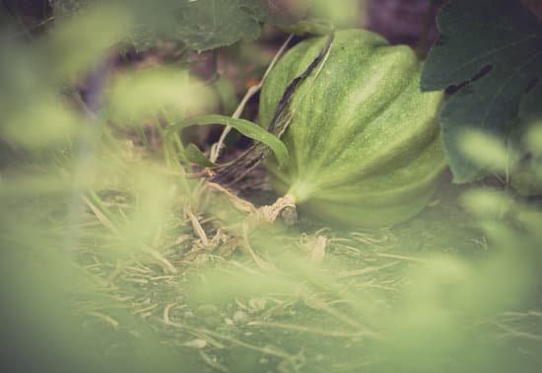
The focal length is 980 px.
Operator: What's the range from the camera to the green leaf located at (242, 129)? Roughly is fine.
Robot: 643 millimeters
Operator: What's the range from the camera to pixel (87, 1)? Roughly is fine.
Robot: 661 millimeters
Operator: What's the range from the camera to the twig located at (245, 101)? Roughly is fine.
Robot: 730 millimeters
Operator: What's the range from the camera to the green squash located at (356, 130)? Roughly is fine.
Robot: 658 millimeters
Operator: What's the range from the camera to pixel (541, 180)? Roughly is fine.
Robot: 664 millimeters
Operator: What's the range from the camera to pixel (101, 155)? Roughly is fine.
Robot: 736 millimeters
Operator: How far away does pixel (33, 276) sit from the point where this was shot? Roughly is fine.
Robot: 603 millimeters
